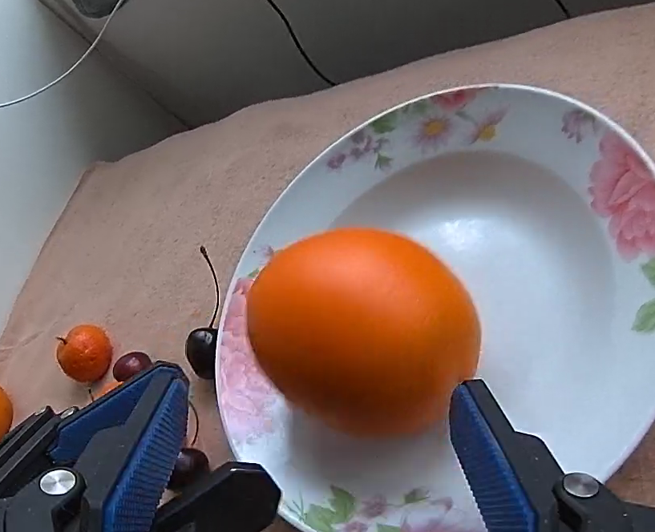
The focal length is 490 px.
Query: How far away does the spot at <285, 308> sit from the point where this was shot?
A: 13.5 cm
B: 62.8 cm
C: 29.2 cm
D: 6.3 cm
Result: A
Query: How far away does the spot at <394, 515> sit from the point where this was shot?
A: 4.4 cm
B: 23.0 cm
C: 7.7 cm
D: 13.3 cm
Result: D
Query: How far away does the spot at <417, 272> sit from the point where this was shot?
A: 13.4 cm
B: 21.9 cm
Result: A
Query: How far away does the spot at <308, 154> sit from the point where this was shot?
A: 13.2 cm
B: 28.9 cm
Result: B
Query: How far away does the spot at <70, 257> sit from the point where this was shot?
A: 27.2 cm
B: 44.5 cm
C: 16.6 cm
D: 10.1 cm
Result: B
